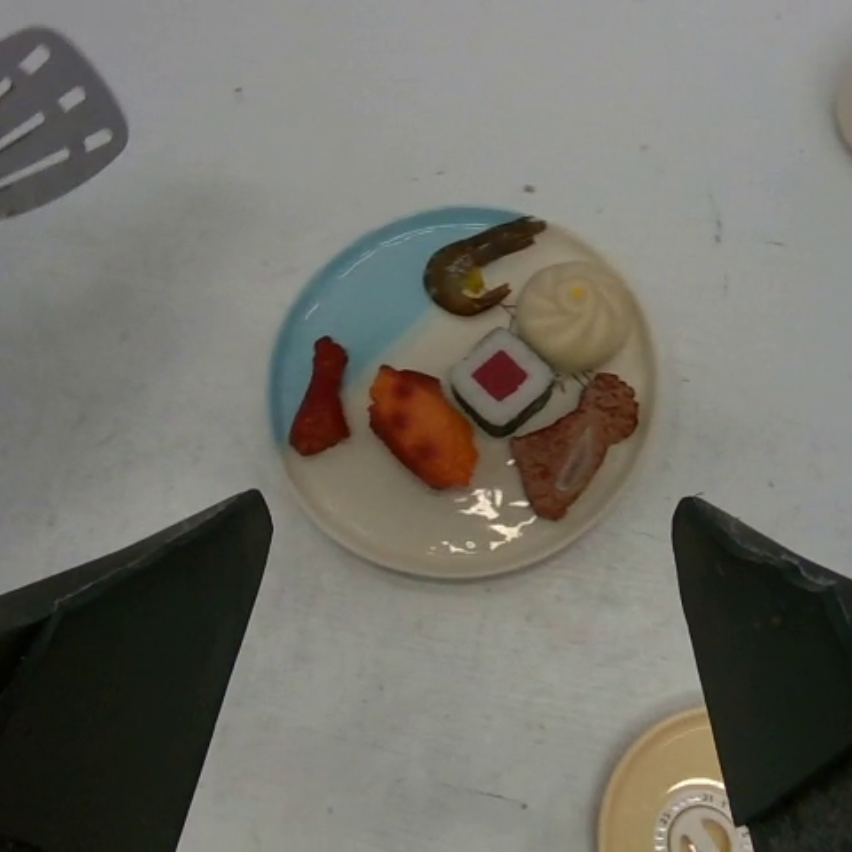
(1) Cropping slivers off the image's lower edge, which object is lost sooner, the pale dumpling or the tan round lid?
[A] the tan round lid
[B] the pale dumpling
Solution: [A]
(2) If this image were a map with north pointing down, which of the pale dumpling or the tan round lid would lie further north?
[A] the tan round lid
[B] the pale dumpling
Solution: [A]
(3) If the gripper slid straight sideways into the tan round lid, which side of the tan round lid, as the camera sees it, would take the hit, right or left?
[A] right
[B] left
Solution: [B]
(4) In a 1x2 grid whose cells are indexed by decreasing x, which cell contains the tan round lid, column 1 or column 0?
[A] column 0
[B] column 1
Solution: [A]
